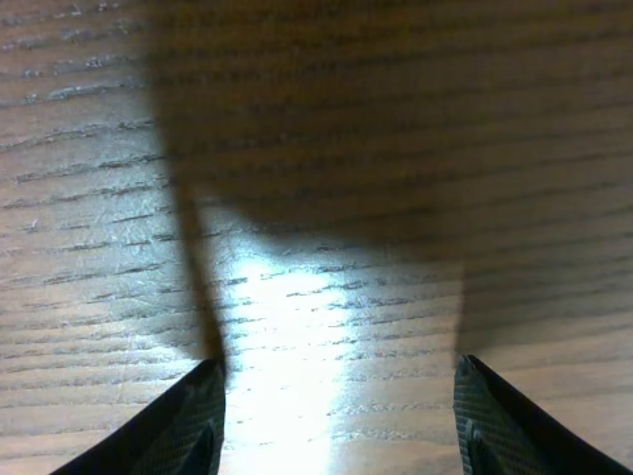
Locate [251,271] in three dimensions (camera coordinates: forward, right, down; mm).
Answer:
(85, -13, 7)

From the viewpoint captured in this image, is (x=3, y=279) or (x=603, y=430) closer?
(x=3, y=279)

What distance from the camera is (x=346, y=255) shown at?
83 millimetres

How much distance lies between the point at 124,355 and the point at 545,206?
9.2 centimetres

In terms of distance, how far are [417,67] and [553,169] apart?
0.032 metres

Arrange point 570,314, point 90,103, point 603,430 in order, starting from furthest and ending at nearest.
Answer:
1. point 603,430
2. point 570,314
3. point 90,103

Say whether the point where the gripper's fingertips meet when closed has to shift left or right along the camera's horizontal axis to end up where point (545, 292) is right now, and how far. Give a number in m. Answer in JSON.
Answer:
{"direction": "right", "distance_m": 0.045}

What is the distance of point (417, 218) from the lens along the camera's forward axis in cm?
8.0

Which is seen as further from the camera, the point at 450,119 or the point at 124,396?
the point at 124,396

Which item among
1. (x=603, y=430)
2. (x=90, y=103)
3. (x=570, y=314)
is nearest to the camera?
(x=90, y=103)

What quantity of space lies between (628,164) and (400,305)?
0.166 feet

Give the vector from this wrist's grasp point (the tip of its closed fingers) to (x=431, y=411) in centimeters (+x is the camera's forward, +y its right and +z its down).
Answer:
(1.2, 2.5, 0.9)

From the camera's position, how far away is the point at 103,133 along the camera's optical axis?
0.233 feet

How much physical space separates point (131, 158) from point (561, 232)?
81mm

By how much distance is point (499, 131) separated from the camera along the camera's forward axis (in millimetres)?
72

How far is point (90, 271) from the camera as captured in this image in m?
0.084

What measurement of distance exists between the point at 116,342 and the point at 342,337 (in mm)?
48

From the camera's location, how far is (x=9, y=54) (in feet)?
0.212

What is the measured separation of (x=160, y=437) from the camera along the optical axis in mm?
64

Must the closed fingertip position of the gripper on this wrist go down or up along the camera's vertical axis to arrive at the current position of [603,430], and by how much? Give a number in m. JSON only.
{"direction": "down", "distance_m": 0.019}

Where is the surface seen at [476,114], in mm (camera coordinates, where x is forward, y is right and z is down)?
(71, 27, -21)

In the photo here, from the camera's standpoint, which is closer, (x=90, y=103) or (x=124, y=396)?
(x=90, y=103)

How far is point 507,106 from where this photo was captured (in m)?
0.070

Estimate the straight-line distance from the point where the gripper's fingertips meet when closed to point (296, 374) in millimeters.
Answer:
10

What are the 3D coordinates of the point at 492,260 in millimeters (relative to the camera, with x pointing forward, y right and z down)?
(85, 36, 5)

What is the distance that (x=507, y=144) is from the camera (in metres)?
0.073
